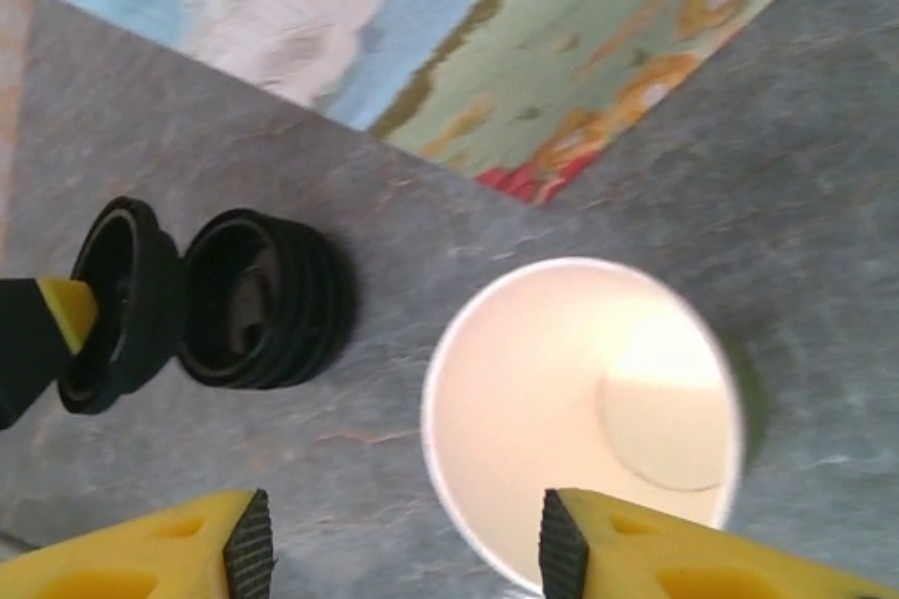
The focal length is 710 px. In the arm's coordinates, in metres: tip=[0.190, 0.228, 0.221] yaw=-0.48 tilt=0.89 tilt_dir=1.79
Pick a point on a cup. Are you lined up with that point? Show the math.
Cup: at (586, 423)
Spot straight below the gripper: (764, 433)
Gap right in the picture ≈ -0.060 m
Gap up in the picture ≈ 0.003 m
Picture right, in the arm's axes = (cos(yaw), sin(yaw)) = (cos(-0.48), sin(-0.48)) = (0.887, -0.462)
Picture up, in the arm's axes = (-sin(yaw), cos(yaw)) = (0.462, 0.887)
Move = gap right × picture right + gap up × picture up = -0.060 × (0.887, -0.462) + 0.003 × (0.462, 0.887) = (-0.052, 0.030) m
Goal = tip + move = (0.190, 0.228) + (-0.052, 0.030) = (0.138, 0.258) m
Distance to move = √((-0.052)² + 0.030²) = 0.060 m
Lined up (within 0.02 m)? 0.060 ≥ 0.02, so no
